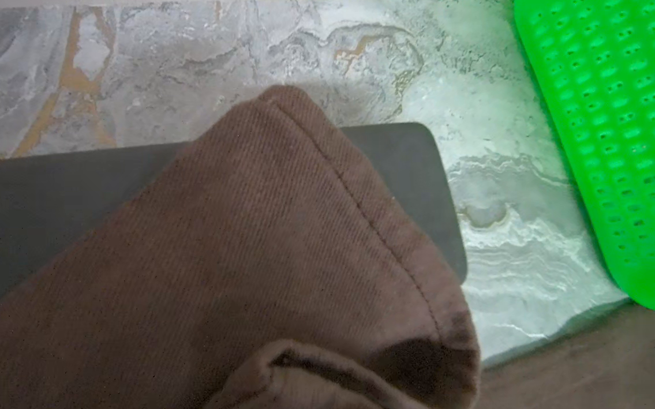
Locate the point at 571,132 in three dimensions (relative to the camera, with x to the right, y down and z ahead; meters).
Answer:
(0.133, -0.037, 0.220)

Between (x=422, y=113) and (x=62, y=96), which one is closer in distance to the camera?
(x=62, y=96)

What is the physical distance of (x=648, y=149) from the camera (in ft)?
0.61

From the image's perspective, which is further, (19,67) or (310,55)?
(310,55)

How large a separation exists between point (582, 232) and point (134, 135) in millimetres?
237

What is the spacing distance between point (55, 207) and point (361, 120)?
0.13 metres

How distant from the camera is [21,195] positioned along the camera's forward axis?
95 millimetres

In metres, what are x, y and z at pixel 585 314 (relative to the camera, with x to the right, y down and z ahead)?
(0.139, 0.056, 0.215)

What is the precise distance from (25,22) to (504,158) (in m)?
0.22

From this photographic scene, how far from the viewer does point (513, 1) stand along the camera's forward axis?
0.25 meters

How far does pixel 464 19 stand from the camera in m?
0.23

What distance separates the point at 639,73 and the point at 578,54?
0.103 feet

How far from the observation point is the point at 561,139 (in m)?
0.23

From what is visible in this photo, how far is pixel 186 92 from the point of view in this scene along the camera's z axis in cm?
15.2

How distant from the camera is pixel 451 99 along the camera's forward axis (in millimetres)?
209

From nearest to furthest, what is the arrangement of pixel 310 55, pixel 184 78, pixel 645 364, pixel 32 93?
pixel 32 93 → pixel 184 78 → pixel 310 55 → pixel 645 364

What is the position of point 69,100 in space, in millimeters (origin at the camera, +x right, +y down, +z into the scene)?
(-91, -34, 134)

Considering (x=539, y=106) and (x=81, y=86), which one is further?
(x=539, y=106)

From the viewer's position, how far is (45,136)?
0.421 ft

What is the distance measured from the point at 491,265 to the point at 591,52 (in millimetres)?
109

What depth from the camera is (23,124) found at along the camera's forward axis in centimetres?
12.7

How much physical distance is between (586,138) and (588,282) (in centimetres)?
7.4

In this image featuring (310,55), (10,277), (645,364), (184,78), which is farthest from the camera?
(645,364)
